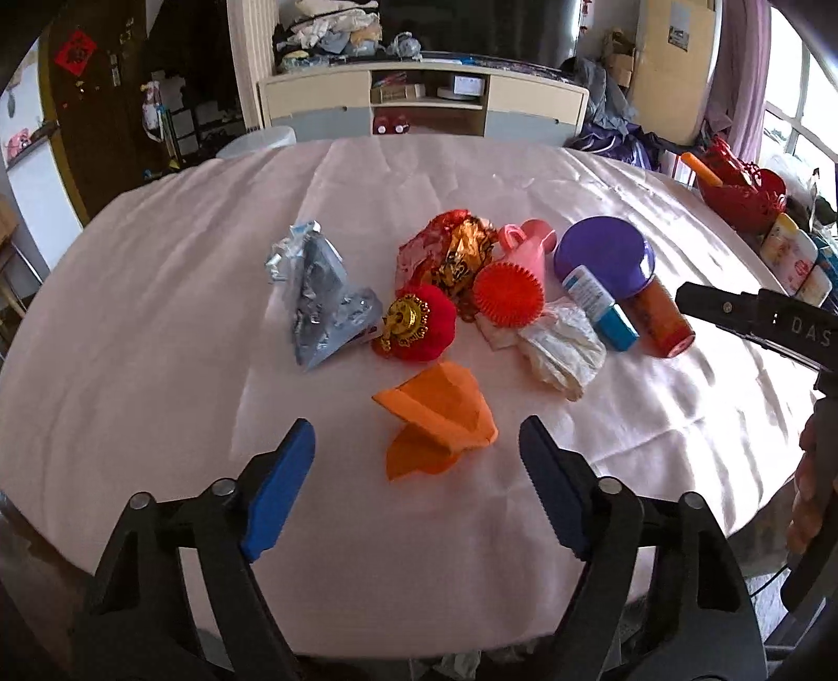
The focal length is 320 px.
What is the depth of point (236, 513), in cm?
6.1
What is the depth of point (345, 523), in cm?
10.9
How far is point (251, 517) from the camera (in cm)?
6.0
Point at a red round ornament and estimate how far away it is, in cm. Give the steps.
Position in the image: (417, 322)
Endpoints: (403, 360), (437, 287)
Span in the image = sqrt((437 - 403)^2 + (360 - 287)^2) = 81 px
Actual span: about 3.8 cm
Distance from the camera = focal length * actual span / span in the image = 320 * 3.8 / 81 = 15.0 cm
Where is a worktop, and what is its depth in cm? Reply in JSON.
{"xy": [157, 294], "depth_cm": 18.6}
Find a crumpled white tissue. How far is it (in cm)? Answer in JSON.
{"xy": [563, 349], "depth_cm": 15.2}
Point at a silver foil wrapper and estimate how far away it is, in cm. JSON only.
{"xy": [320, 299], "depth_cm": 13.2}
